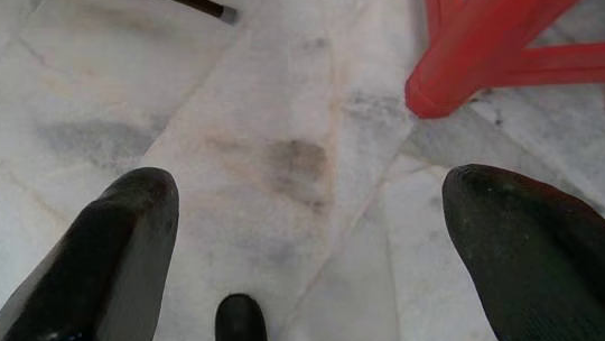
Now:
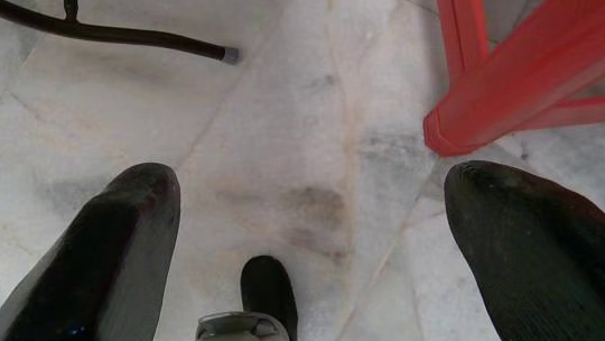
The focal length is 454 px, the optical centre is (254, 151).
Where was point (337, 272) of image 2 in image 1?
[316, 219]
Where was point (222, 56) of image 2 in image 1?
[221, 15]
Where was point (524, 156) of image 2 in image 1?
[499, 122]
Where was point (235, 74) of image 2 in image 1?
[232, 33]
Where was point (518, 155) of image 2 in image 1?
[492, 120]
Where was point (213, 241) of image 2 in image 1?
[200, 185]
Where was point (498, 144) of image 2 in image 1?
[473, 109]
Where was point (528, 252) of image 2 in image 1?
on the gripper
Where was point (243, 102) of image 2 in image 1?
[238, 59]
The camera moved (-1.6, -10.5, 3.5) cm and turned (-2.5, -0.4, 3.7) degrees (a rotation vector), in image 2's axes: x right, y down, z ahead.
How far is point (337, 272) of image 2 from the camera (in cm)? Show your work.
Match in image 1: (316, 219)
Lens distortion: small
With the camera's turn undone = (316, 219) rotated by (2.5, 0.4, -3.7) degrees = (322, 195)
Shift in y = 195 - 272 = -77 px
Pixels from centre = 195 - 151 = 44 px
Depth = (focal length × move down - pixels from centre × move ahead) / shift = (454 × (-10.5) - 44 × 3.5) / (-77) = (-4767 - 154) / (-77) = -4921 / (-77) = 63.9 cm
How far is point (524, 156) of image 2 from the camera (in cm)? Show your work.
Match in image 1: (499, 122)
Lens distortion: small
With the camera's turn undone = (499, 122) rotated by (2.5, 0.4, -3.7) degrees = (501, 86)
Shift in y = 86 - 156 = -70 px
Pixels from centre = 86 - 151 = -65 px
Depth = (focal length × move down - pixels from centre × move ahead) / shift = (454 × (-10.5) - (-65) × 3.5) / (-70) = (-4767 - (-227.5)) / (-70) = -4539.5 / (-70) = 64.8 cm
